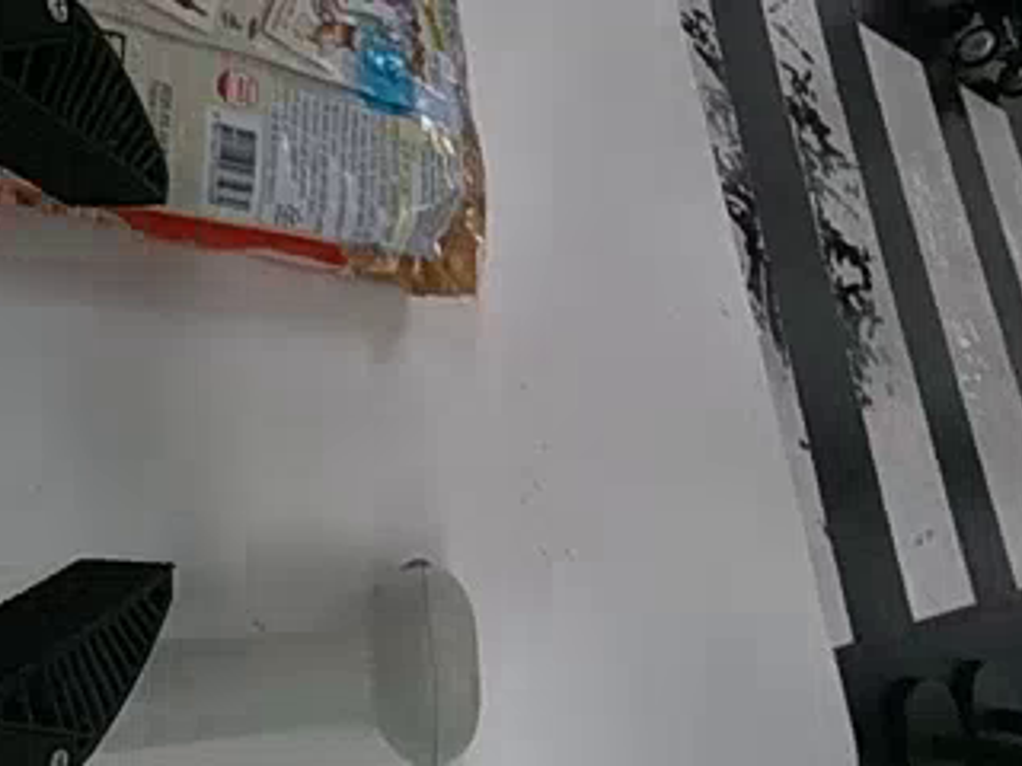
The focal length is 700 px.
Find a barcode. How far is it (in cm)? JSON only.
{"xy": [231, 135], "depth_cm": 25.7}
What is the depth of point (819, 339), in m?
2.032
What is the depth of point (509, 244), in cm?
38.7
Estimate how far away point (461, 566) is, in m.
0.318
